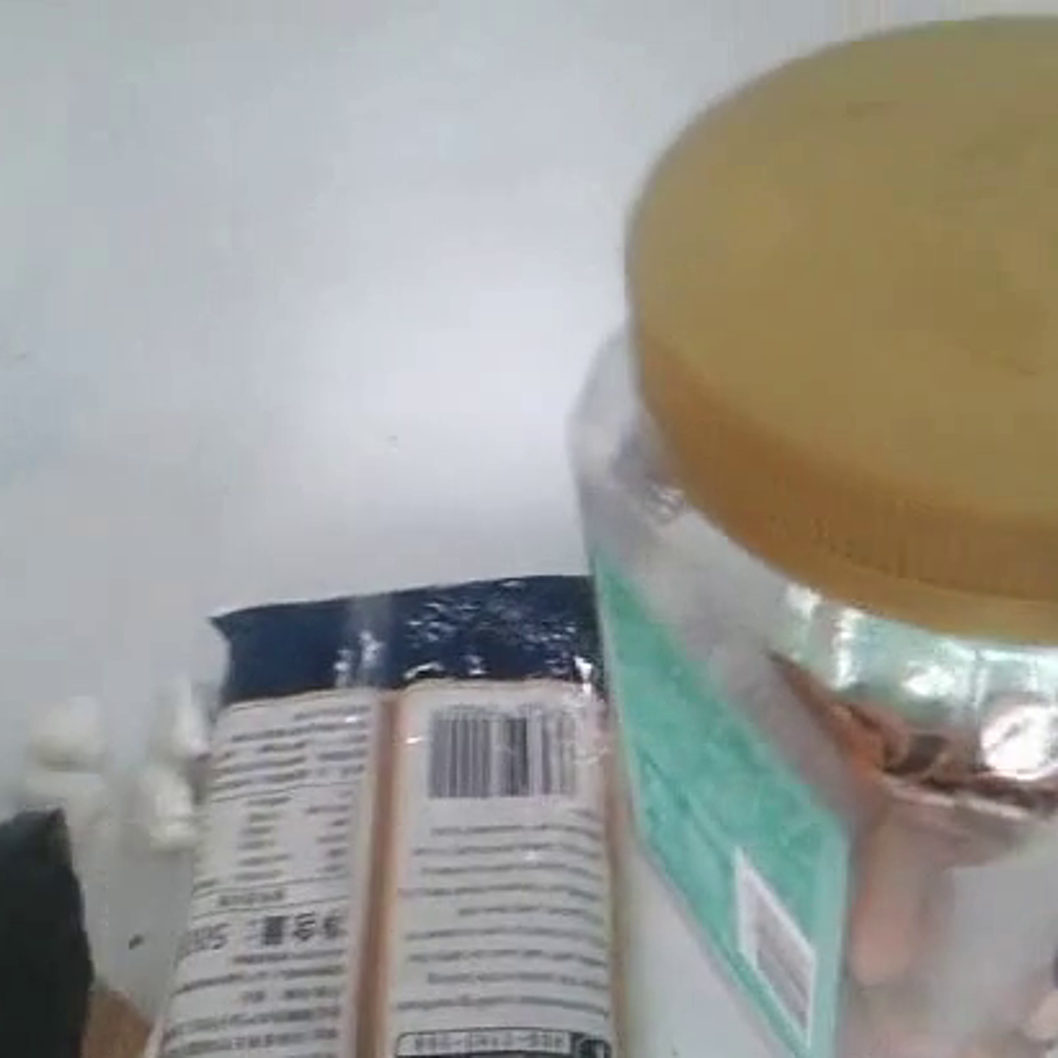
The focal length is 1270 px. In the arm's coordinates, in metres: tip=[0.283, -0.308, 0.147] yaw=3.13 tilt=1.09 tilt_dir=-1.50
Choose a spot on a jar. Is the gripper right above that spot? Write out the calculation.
Jar: pixel (984, 419)
Going straight down, the gripper lands: below the picture
Gap right in the picture: about 0.043 m
Gap up in the picture: about 0.036 m
Picture right, in the arm's axes = (cos(yaw), sin(yaw)) = (cos(3.13), sin(3.13)) = (-1.000, 0.012)
Picture up, in the arm's axes = (-sin(yaw), cos(yaw)) = (-0.012, -1.000)
Move = gap right * picture right + gap up * picture up = 0.043 * (-1.000, 0.012) + 0.036 * (-0.012, -1.000) = (-0.043, -0.035) m
Target = tip + move = (0.283, -0.308) + (-0.043, -0.035) = (0.240, -0.343) m
Distance to move = sqrt((-0.043)^2 + (-0.035)^2) = 0.055 m
Lined up (within 0.02 m)? 0.055 >= 0.02, so no
